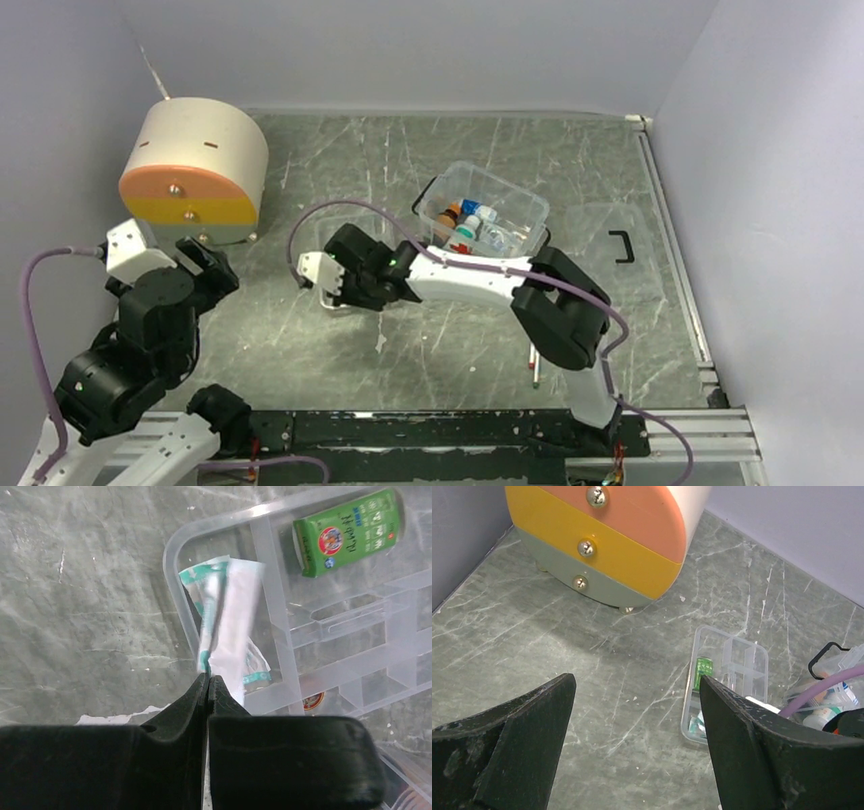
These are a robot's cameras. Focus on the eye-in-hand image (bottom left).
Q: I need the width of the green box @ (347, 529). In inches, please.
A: 1.3 inches
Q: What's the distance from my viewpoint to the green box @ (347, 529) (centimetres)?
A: 15.0 centimetres
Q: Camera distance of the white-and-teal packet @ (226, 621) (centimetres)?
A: 15.6 centimetres
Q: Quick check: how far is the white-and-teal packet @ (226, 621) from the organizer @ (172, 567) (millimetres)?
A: 46 millimetres
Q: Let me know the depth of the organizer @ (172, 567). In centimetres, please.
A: 15.8 centimetres
